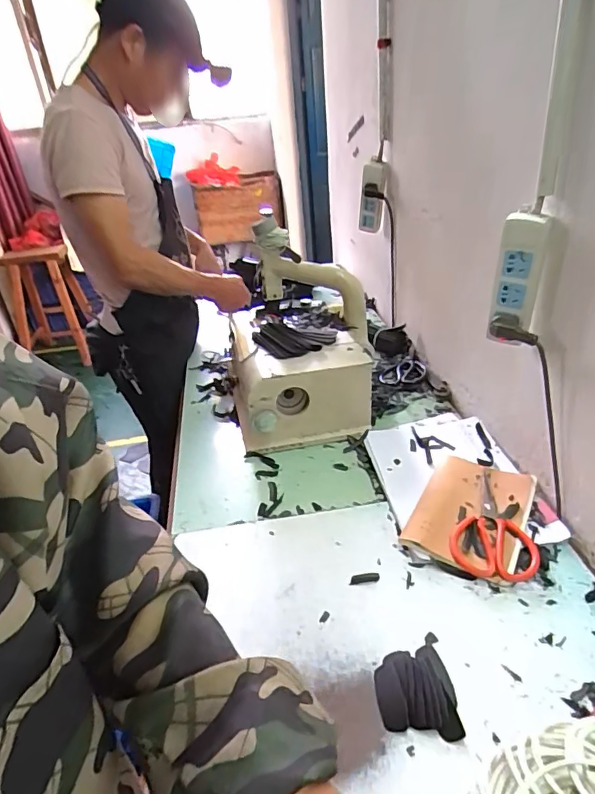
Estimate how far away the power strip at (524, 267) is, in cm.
65.1
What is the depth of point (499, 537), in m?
0.675
